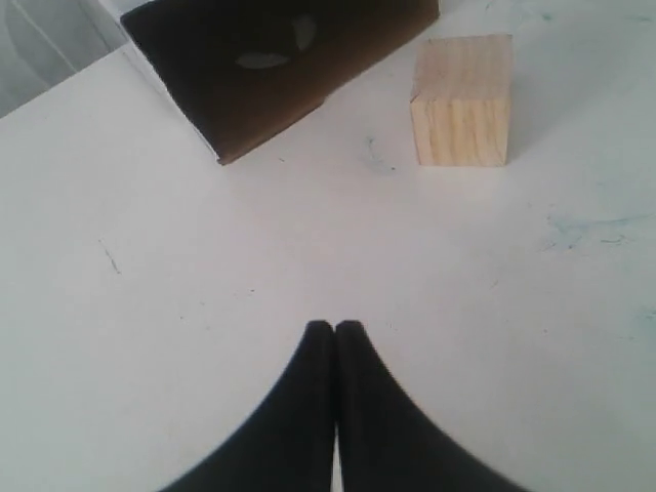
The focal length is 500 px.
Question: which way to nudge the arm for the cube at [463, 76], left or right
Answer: right

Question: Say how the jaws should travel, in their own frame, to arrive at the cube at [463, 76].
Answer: right: 8.6 centimeters, up: 4.6 centimeters, forward: 23.5 centimeters

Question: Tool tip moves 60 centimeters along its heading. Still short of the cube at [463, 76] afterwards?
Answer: no

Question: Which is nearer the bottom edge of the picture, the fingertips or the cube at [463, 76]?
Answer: the fingertips

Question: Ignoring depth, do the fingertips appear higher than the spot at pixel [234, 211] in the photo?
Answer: no

